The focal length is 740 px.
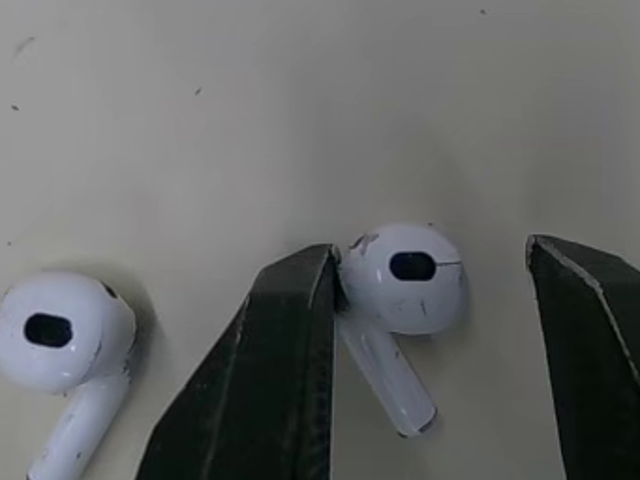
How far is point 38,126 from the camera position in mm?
100

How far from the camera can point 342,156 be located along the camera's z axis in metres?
0.10

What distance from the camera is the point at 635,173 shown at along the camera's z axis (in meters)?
0.11

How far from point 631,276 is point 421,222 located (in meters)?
0.03

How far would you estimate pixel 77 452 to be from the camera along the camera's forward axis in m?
0.10

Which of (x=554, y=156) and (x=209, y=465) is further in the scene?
(x=554, y=156)

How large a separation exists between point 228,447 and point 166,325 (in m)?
0.04

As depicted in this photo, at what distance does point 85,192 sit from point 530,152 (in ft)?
0.20

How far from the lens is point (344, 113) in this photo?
102mm

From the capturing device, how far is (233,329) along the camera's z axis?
7.6 cm

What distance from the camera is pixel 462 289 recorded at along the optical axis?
0.10m

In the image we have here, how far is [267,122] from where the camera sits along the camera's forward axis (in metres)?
0.10

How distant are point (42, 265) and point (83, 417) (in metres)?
0.02

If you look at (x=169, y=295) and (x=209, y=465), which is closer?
(x=209, y=465)

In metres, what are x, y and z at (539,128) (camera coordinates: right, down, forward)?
(0.032, -0.016, 0.104)

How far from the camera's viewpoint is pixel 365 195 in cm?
10.4

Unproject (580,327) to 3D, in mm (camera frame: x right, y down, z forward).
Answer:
(28, 9, 79)

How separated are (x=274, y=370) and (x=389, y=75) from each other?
4.9 centimetres

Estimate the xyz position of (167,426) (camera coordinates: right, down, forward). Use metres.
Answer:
(-0.014, 0.017, 0.068)

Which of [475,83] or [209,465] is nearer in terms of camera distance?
[209,465]

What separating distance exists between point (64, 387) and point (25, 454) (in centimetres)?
1.8
